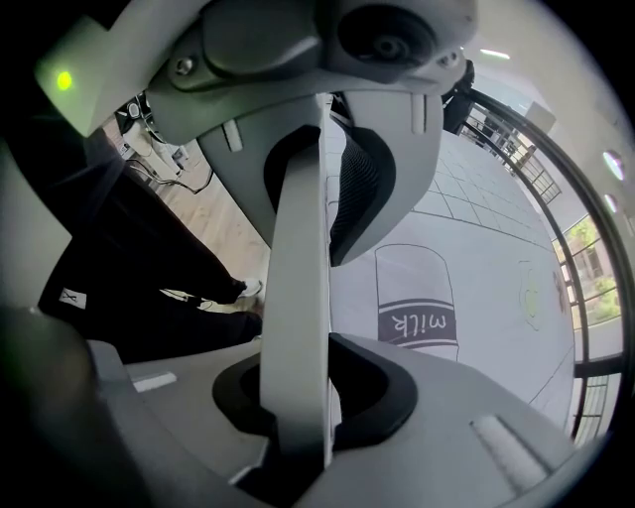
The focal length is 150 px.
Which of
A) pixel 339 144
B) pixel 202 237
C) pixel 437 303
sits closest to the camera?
pixel 437 303

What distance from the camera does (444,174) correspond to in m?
0.21

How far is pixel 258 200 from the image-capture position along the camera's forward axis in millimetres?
68

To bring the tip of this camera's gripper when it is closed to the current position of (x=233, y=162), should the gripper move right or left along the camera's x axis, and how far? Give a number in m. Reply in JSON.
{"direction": "left", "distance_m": 0.028}

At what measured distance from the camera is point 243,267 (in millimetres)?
931

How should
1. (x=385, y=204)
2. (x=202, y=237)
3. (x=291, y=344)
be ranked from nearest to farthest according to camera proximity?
1. (x=291, y=344)
2. (x=385, y=204)
3. (x=202, y=237)

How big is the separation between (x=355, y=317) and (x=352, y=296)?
0.062ft

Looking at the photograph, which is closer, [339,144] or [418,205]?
[418,205]

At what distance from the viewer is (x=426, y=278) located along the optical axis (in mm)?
132

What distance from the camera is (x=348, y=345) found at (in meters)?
0.08

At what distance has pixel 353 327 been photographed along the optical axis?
0.12 m

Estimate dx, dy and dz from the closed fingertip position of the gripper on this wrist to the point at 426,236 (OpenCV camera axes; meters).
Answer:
(0.134, -0.077, 0.046)

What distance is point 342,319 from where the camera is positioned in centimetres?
11.8

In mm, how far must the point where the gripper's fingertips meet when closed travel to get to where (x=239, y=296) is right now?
848

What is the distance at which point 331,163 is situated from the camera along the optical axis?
0.696 ft

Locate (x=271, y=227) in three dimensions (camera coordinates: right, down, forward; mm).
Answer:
(-26, -16, 81)

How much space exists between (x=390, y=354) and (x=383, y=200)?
7.7 cm

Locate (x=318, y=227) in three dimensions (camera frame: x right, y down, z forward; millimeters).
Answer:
(0, -12, 62)

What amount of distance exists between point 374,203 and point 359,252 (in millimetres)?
38

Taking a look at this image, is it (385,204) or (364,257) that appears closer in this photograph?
(385,204)

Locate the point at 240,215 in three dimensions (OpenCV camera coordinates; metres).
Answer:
(-0.620, -0.330, 1.101)

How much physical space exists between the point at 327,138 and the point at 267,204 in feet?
0.94

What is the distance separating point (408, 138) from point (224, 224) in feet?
4.30

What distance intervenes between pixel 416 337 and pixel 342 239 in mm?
110

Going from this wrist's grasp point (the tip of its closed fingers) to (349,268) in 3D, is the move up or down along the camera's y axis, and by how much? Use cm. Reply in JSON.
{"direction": "up", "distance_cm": 4.2}

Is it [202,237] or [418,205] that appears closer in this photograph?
[418,205]

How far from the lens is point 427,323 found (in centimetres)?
11.3
